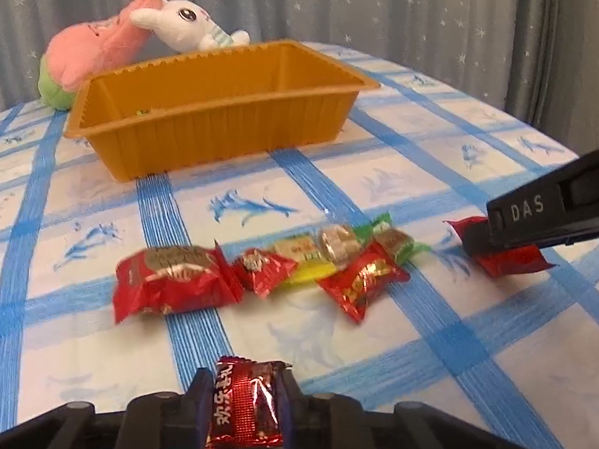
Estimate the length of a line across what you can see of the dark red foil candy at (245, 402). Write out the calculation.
True size ≈ 3.3 cm
Edge pixels: (243, 447), (248, 359)
Apparent size = √((248 − 243)² + (447 − 359)²) = 88 px
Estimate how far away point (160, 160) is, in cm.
32.4
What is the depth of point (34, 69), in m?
0.668
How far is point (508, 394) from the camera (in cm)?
15.4
